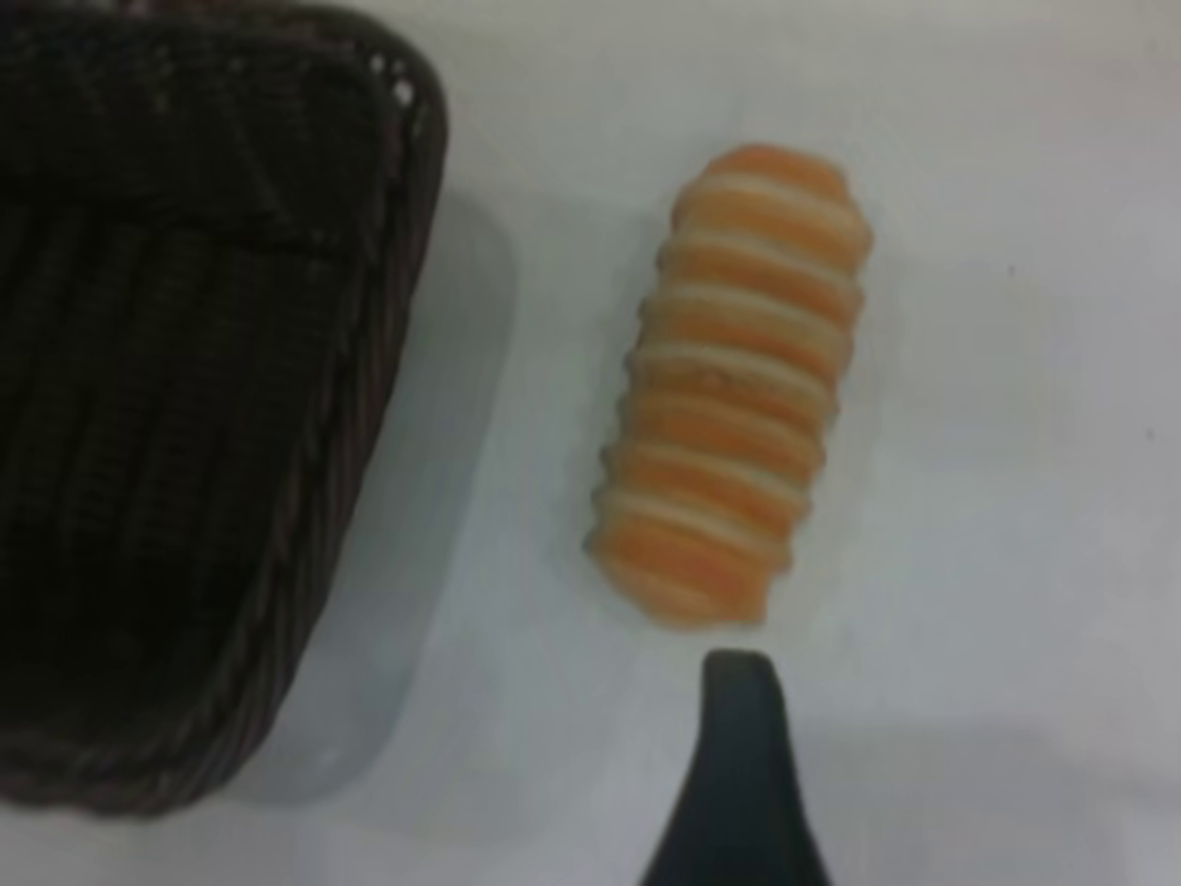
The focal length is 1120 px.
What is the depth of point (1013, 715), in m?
0.320
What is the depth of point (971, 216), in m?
0.368
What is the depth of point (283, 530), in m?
0.249
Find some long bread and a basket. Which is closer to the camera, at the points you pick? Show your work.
Long bread: at (739, 381), depth ≈ 31.6 cm
Basket: at (351, 478), depth ≈ 26.9 cm
Compare the depths: 26.9 < 31.6
Closer to the camera: basket
